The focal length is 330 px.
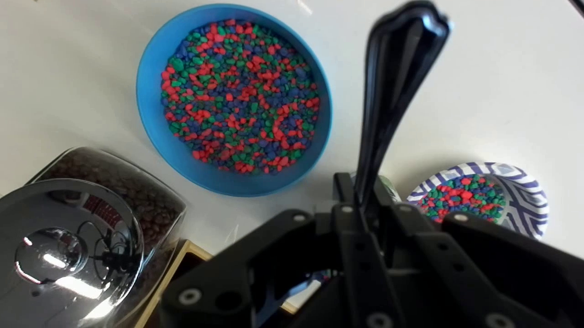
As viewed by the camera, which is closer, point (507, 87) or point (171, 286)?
point (171, 286)

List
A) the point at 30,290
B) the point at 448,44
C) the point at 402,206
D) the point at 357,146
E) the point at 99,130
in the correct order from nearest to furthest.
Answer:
1. the point at 402,206
2. the point at 30,290
3. the point at 448,44
4. the point at 357,146
5. the point at 99,130

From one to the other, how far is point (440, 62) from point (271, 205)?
24.5 cm

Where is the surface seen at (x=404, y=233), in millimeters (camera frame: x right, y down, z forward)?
(36, 22, 110)

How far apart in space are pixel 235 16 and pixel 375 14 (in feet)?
0.416

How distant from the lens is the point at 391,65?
10.7cm

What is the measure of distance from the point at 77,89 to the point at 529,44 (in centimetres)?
45.8

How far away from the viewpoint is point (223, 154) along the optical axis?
1.120 ft

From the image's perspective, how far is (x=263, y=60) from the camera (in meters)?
0.300

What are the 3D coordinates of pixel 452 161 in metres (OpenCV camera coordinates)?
(0.172, -0.004, 0.363)

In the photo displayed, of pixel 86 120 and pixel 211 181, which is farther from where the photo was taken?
pixel 86 120

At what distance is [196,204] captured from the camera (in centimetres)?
43.0

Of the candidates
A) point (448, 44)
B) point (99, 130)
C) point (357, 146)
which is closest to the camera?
point (448, 44)

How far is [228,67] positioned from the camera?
31.1 centimetres

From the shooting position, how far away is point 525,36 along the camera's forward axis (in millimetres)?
300

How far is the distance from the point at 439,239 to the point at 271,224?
0.177 feet

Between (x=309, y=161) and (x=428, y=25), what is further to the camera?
(x=309, y=161)

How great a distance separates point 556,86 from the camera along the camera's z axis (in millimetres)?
317

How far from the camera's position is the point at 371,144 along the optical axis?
13.3cm

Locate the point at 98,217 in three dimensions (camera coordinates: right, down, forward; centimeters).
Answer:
(-17.0, 4.6, 29.1)

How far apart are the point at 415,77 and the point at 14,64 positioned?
17.18 inches

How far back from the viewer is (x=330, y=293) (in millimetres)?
88
